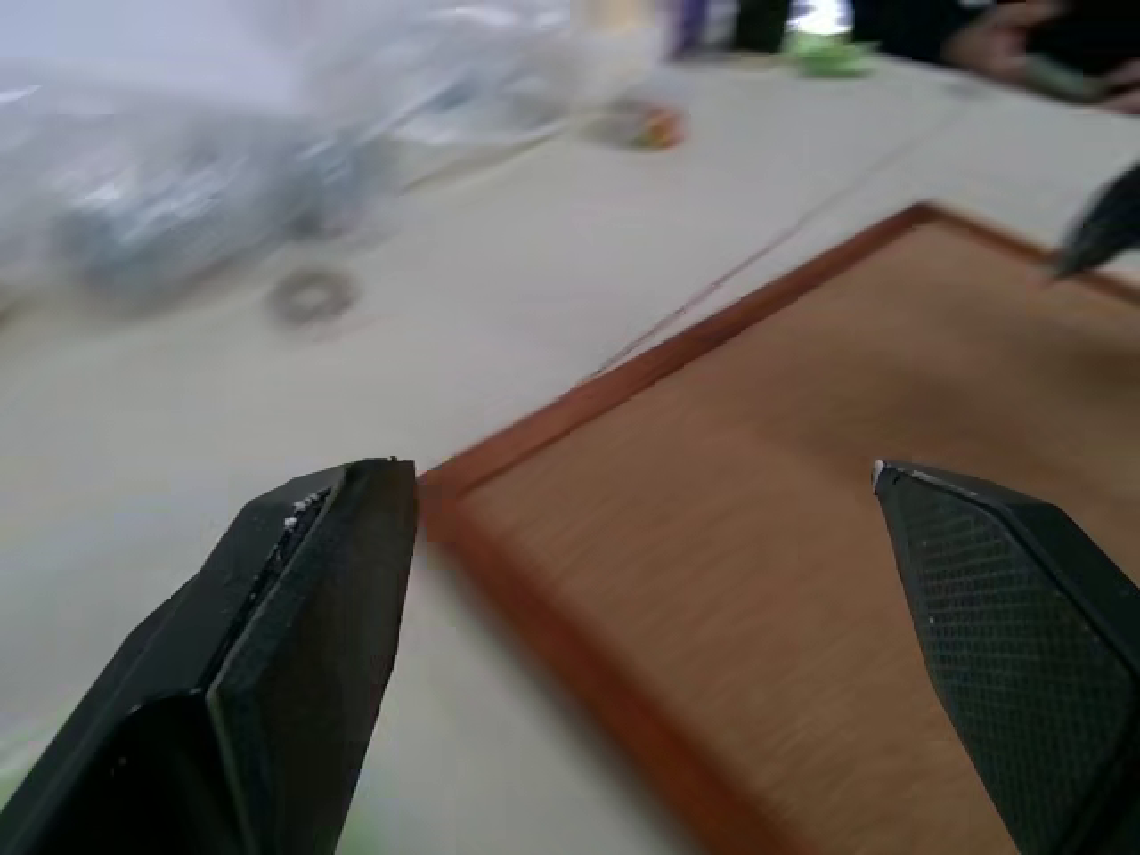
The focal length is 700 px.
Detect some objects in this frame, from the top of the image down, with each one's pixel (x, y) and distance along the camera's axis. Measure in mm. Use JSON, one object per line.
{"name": "clear plastic bag", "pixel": [449, 82], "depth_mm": 467}
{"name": "clear plastic bag", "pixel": [134, 198], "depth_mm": 347}
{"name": "grey tape roll", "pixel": [312, 296], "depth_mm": 379}

